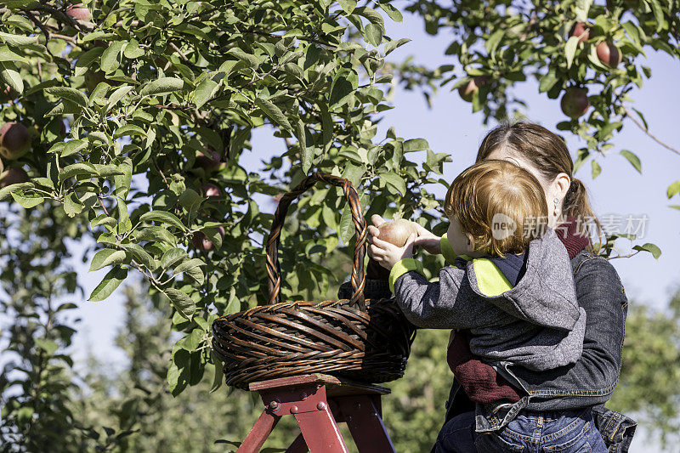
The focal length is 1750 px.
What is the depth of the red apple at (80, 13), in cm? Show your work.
Edges: (66, 9), (90, 15)
True size: about 5.5 cm
Size in the image = sqrt((90 - 66)^2 + (15 - 9)^2) = 25 px
Depth = focal length * true size / size in the image = 1750 * 5.5 / 25 = 385.0 cm
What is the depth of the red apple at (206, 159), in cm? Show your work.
Edges: (195, 161), (221, 161)
True size: about 5.9 cm
Size in the image = 221 - 195 = 26 px
Depth = focal length * true size / size in the image = 1750 * 5.9 / 26 = 397.1 cm
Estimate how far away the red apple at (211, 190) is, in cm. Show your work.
Edges: (202, 191), (220, 191)
True size: about 4.0 cm
Size in the image = 220 - 202 = 18 px
Depth = focal length * true size / size in the image = 1750 * 4.0 / 18 = 388.9 cm
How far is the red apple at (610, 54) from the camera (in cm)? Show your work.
Edges: (608, 41), (608, 67)
True size: about 6.2 cm
Size in the image = 67 - 41 = 26 px
Depth = focal length * true size / size in the image = 1750 * 6.2 / 26 = 417.3 cm
